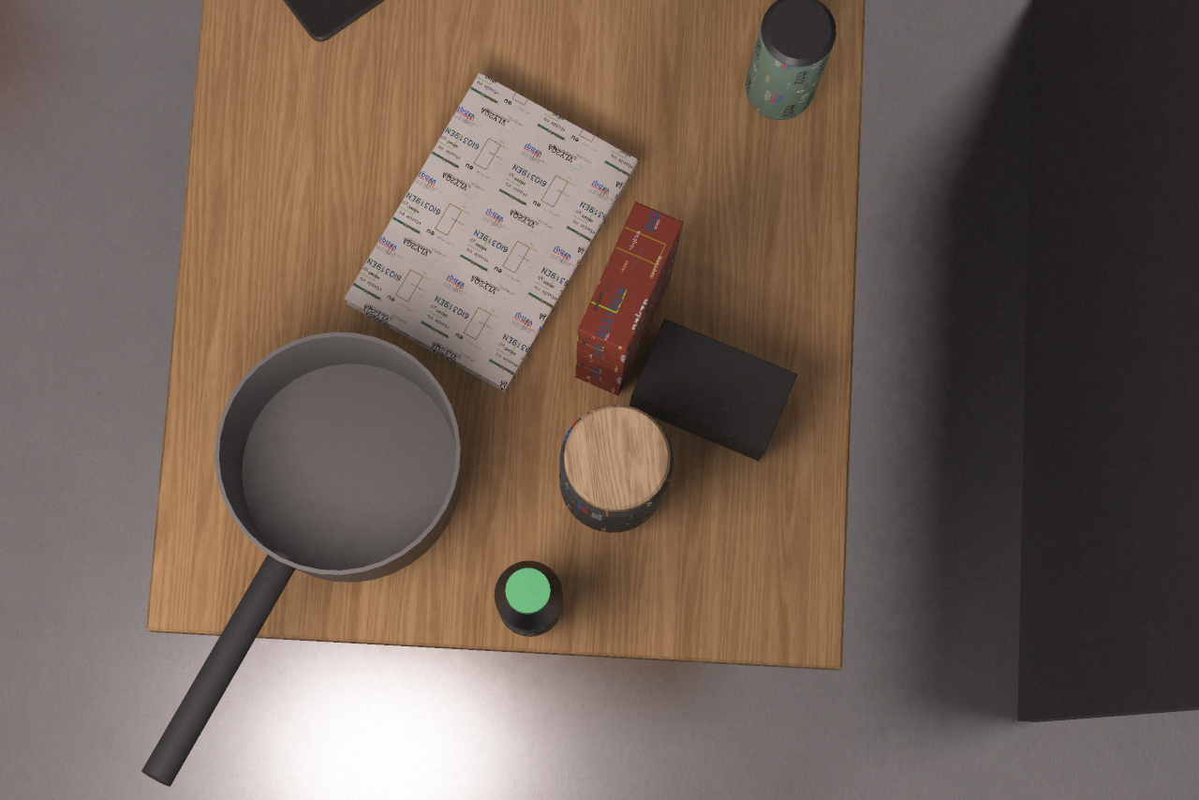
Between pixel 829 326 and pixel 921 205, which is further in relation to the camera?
pixel 921 205

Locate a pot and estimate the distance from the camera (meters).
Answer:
[322,487], 1.550 meters

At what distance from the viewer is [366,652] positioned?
2.245 meters

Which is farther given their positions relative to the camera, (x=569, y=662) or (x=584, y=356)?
(x=569, y=662)

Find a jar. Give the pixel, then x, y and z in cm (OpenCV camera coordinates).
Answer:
(614, 467), at (1.0, 4.6, 143.4)

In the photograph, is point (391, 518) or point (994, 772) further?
point (994, 772)

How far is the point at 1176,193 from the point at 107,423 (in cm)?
115.7

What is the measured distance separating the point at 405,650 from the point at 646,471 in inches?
34.41

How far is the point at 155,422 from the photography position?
2.281 m

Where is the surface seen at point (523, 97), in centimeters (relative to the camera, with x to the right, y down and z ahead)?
(-5.7, -22.7, 158.8)

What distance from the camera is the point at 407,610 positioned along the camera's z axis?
5.055ft

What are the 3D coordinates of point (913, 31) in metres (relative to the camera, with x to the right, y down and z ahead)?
(0.353, -0.414, 2.373)

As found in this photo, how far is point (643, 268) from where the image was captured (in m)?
1.404

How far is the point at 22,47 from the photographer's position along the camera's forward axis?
2.349 meters

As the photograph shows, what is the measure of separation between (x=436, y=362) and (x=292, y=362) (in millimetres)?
114

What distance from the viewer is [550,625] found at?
1.490 meters

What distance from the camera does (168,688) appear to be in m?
2.234

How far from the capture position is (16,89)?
2340 mm

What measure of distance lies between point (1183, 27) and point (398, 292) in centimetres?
70.6
